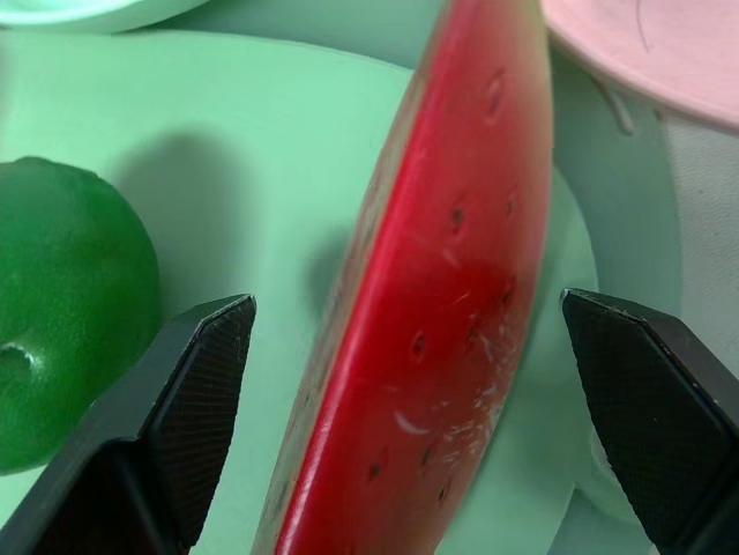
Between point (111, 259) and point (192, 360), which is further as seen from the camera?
point (111, 259)

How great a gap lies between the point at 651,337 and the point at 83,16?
0.17 m

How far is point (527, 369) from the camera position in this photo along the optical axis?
0.359ft

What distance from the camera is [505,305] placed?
0.09 metres

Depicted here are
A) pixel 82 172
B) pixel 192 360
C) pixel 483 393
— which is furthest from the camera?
pixel 82 172

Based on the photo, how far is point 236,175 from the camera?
0.14 meters

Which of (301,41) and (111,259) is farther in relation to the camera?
(301,41)

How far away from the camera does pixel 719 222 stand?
11.3cm

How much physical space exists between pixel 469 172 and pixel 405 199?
0.041ft

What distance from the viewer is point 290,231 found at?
13.3 cm

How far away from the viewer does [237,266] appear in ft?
0.44

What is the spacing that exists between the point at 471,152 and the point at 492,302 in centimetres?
3.0

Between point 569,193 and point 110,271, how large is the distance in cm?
11.3

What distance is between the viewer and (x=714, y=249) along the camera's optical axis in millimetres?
113

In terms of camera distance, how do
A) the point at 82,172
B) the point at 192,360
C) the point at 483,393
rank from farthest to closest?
the point at 82,172
the point at 483,393
the point at 192,360

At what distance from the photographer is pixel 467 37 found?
0.206 ft

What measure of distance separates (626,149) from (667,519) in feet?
0.29

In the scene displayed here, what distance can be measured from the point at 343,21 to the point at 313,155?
4.2 centimetres

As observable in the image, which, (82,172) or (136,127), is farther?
(136,127)

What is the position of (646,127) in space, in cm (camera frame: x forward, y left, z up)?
(11.6, -7.2, 3.8)

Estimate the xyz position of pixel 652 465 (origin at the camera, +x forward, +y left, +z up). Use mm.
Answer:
(70, -45, -29)

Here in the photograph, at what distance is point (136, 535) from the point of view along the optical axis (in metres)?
0.06

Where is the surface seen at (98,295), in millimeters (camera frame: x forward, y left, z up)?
(99, 58, -4)
